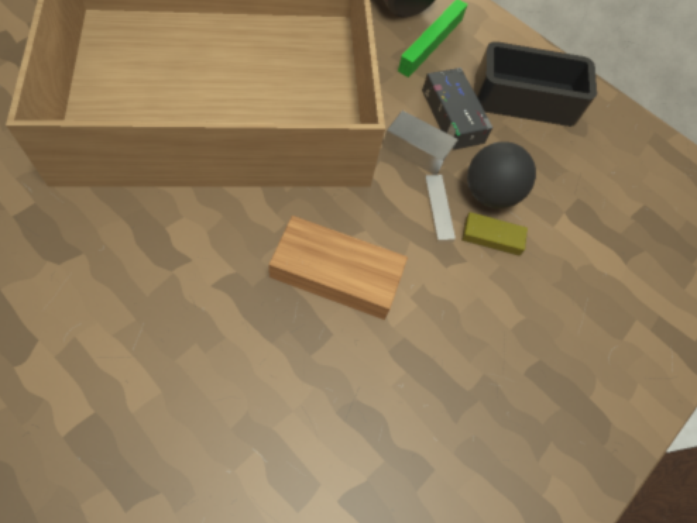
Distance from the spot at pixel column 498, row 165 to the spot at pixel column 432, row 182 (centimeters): 6.4
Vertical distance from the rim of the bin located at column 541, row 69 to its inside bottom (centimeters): 3.1
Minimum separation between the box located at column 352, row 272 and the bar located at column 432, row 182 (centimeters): 4.2
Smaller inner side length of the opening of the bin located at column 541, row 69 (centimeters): 4.2
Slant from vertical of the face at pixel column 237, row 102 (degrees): 90
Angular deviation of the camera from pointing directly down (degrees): 27
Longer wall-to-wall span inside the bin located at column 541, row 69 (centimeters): 9.1
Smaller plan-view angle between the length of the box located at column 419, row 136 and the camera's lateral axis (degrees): 31
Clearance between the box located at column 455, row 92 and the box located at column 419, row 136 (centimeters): 0.4
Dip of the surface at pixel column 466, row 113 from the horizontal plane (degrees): 0
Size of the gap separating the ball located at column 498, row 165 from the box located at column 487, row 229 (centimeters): 0.9
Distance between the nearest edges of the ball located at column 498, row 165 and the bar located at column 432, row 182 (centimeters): 2.0
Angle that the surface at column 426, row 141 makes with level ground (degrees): 1
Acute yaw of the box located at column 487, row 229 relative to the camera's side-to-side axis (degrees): 14
